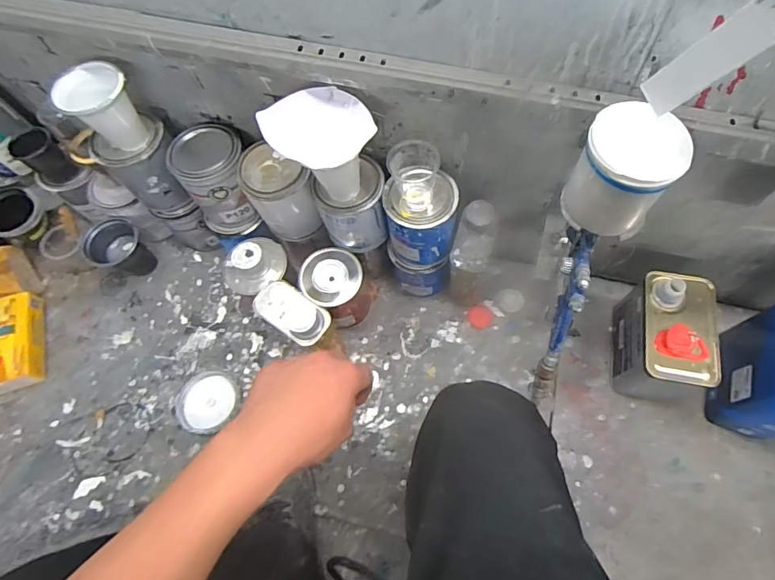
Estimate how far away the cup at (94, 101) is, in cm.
67.3
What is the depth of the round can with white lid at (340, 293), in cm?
82.1
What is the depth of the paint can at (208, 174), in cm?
77.1
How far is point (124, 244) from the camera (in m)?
0.835
